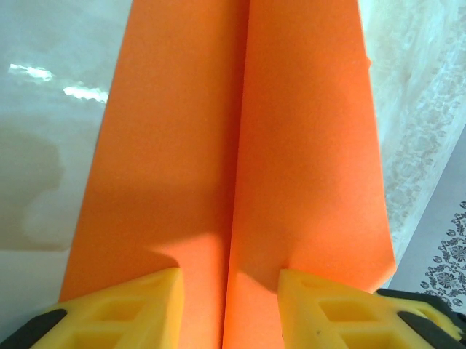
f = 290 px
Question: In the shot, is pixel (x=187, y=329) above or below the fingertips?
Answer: below

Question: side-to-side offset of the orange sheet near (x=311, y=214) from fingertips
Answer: 0.024 m to the right

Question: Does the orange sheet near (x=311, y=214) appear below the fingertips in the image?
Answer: no

